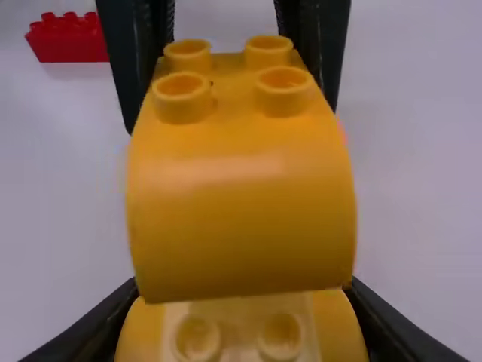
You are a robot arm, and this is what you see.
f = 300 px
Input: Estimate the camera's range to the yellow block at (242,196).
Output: 0.044 metres
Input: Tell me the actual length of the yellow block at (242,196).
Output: 0.050 metres
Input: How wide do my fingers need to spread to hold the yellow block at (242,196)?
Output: 0.034 metres
